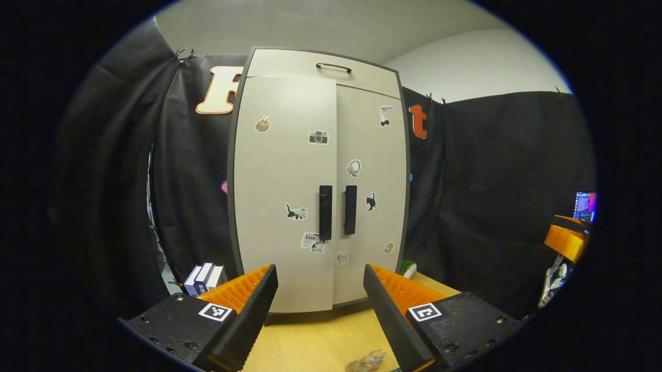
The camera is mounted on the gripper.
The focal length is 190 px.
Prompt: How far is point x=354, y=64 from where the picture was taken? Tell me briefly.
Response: Point x=354, y=64 sits 48.8 cm from the camera.

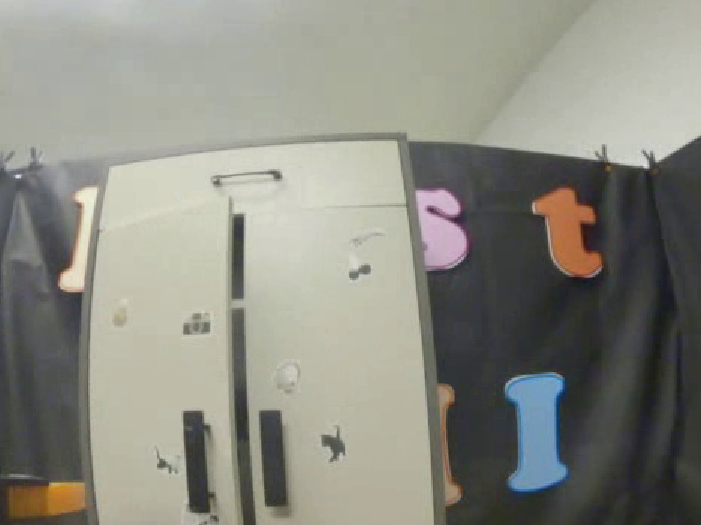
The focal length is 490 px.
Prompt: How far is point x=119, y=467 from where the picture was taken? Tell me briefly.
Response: Point x=119, y=467 sits 55.2 cm from the camera.

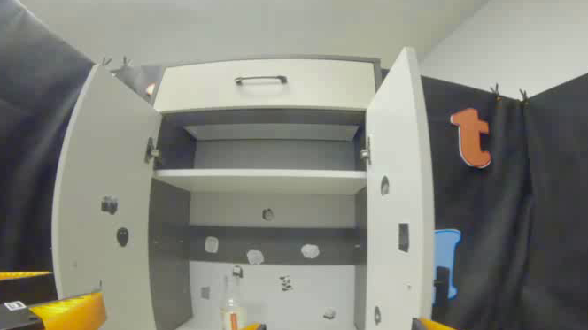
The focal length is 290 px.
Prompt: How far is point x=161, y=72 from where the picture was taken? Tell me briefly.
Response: Point x=161, y=72 sits 62.5 cm from the camera.

